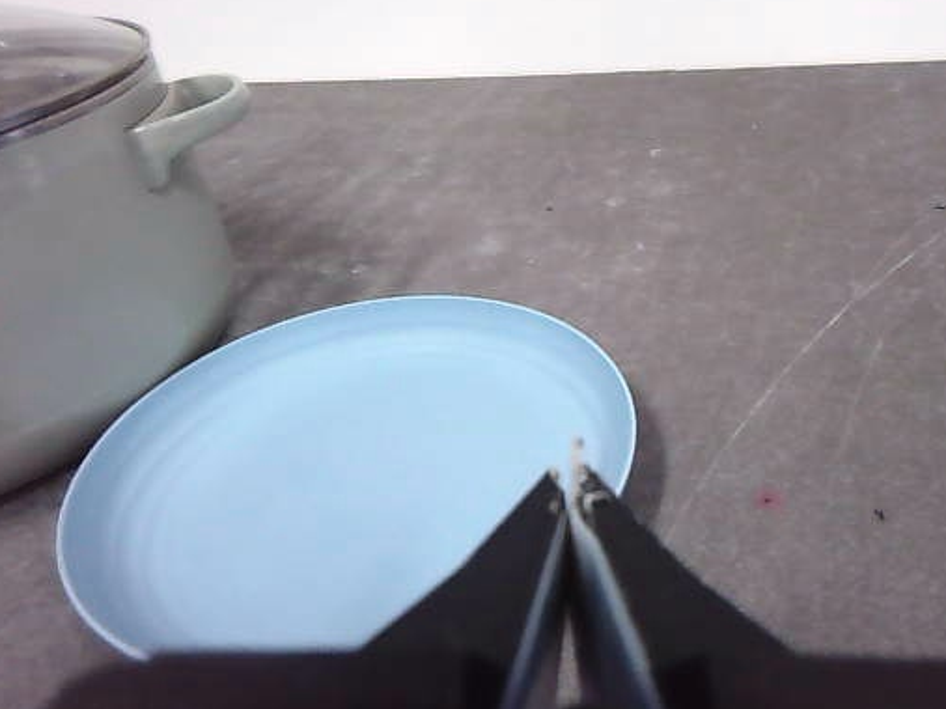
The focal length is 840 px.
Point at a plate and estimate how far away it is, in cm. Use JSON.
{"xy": [314, 474], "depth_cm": 31.9}
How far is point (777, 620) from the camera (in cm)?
25.6
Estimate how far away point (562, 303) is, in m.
0.427
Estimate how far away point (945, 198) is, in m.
0.485
